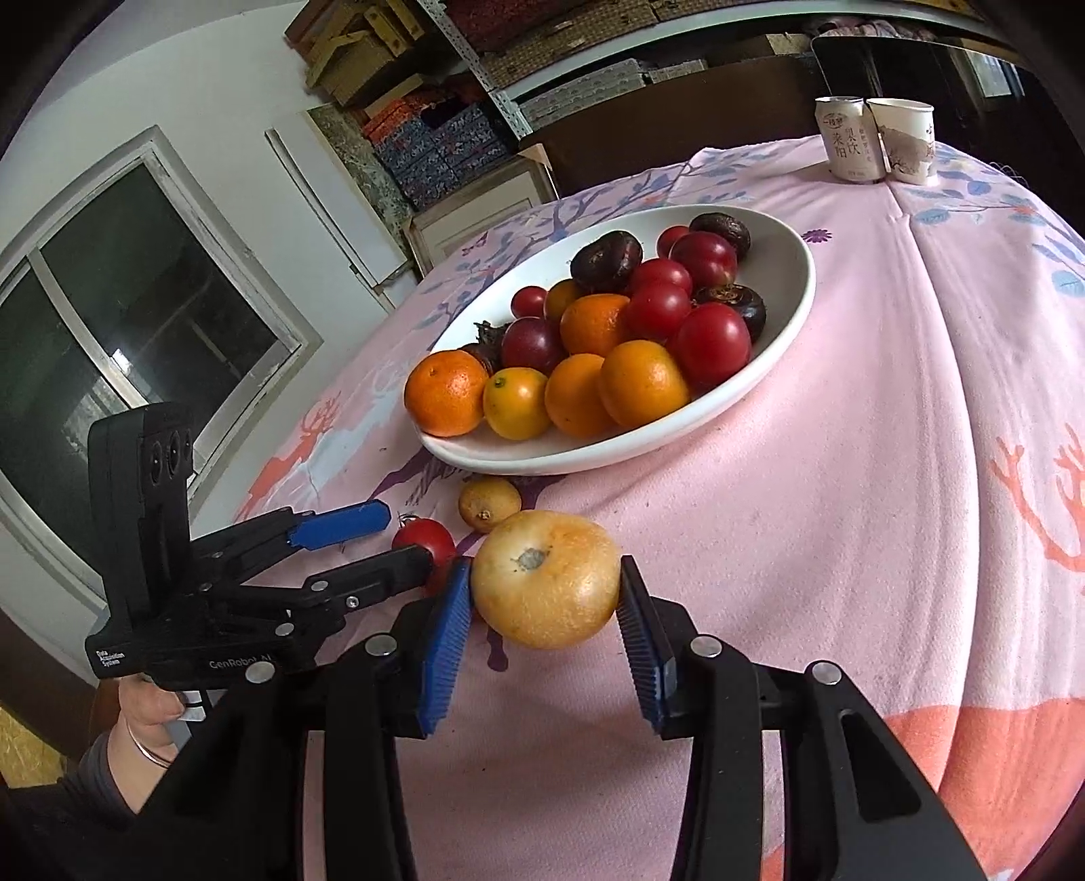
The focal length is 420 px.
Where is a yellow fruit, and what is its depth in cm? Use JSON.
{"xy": [546, 588], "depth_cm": 10.5}
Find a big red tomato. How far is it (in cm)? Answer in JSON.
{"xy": [424, 539], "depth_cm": 17.7}
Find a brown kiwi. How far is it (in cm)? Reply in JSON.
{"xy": [490, 503], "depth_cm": 18.3}
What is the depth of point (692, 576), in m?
0.14
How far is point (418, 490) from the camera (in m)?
0.25
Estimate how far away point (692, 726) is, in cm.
6.3
